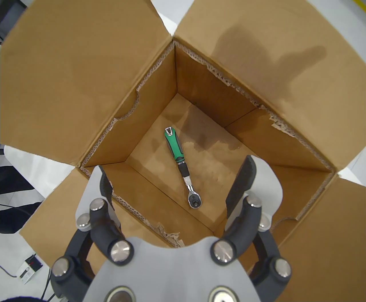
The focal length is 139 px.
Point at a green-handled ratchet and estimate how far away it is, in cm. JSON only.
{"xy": [182, 167], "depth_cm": 32.2}
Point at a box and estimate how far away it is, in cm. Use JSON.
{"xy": [200, 86], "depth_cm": 24.2}
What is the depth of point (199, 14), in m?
0.172
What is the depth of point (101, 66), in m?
0.150
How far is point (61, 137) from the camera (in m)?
0.163
